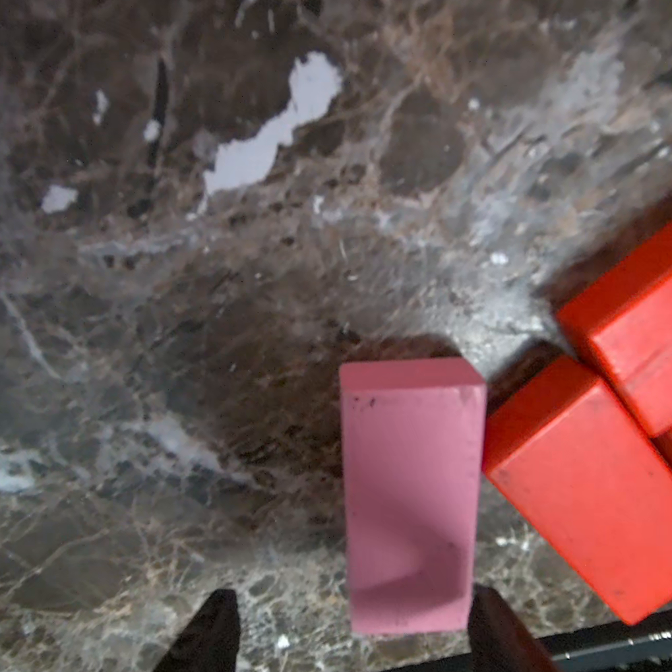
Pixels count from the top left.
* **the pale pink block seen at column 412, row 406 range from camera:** 0.085 m.
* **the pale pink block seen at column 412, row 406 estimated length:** 0.060 m.
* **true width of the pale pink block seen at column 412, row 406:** 0.028 m.
